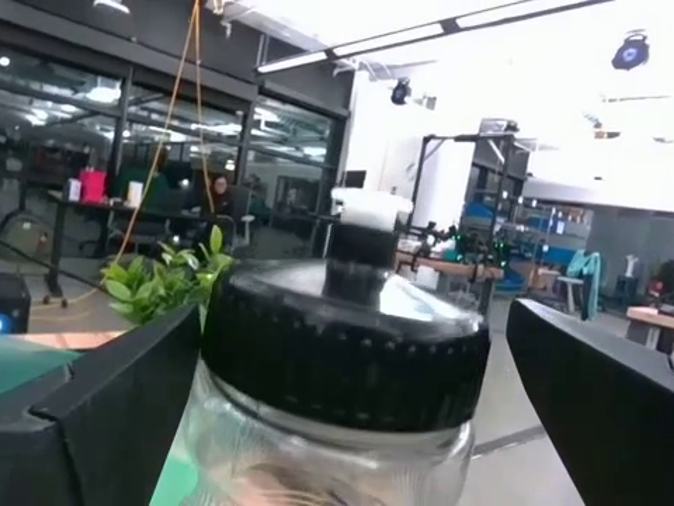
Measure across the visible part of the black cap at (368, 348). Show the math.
Real span ≈ 6.2 cm
Endpoints: (208, 316), (483, 371)
Span in the image = √((483 - 208)² + (371 - 316)²) = 280 px
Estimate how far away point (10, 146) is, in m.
3.76
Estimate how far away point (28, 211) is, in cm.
371.6
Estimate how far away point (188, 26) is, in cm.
432.6
